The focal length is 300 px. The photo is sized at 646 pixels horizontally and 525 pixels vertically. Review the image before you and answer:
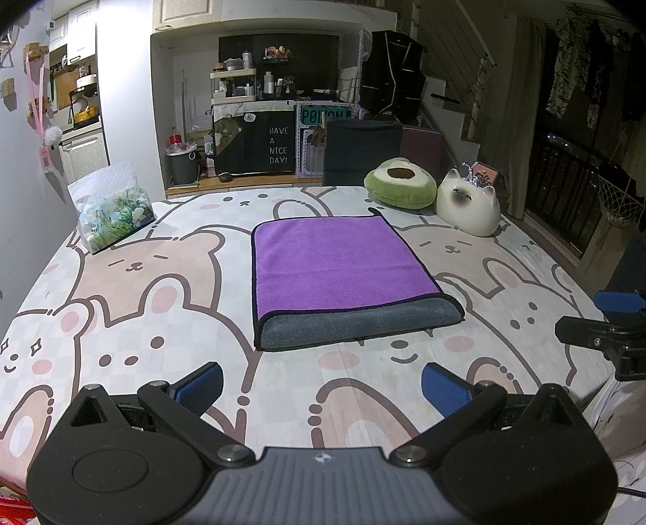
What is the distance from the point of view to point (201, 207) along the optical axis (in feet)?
2.15

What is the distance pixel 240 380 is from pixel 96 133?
7.689 feet

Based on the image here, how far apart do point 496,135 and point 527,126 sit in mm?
389

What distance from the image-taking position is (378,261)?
512mm

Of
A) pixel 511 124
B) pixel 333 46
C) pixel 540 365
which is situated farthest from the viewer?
pixel 511 124

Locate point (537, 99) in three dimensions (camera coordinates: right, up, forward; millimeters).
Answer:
(2081, 1883, 1881)

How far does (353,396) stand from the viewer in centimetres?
32.1

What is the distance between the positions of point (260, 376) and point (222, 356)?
0.06m

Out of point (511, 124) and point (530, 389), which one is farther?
point (511, 124)

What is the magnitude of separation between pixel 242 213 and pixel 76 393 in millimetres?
492

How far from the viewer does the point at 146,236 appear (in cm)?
55.5

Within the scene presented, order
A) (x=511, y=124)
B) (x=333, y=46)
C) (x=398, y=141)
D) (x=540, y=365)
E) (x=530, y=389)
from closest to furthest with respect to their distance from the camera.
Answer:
1. (x=530, y=389)
2. (x=540, y=365)
3. (x=398, y=141)
4. (x=333, y=46)
5. (x=511, y=124)

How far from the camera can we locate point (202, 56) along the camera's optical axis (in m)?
1.69

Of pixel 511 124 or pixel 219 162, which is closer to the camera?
pixel 219 162

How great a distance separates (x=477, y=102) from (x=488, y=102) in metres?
0.55

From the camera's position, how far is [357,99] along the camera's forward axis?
5.841 feet

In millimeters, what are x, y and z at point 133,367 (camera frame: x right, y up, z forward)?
(-240, -92, 322)

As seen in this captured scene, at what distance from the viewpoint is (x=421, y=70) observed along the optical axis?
168.3cm

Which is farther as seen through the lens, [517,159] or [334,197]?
[517,159]

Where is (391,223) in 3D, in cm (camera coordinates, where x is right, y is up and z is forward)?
(15.0, 15.6, 63.1)

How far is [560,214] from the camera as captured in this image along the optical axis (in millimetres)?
2171

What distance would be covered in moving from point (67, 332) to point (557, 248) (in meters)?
3.22

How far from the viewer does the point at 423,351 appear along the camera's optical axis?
37.4cm
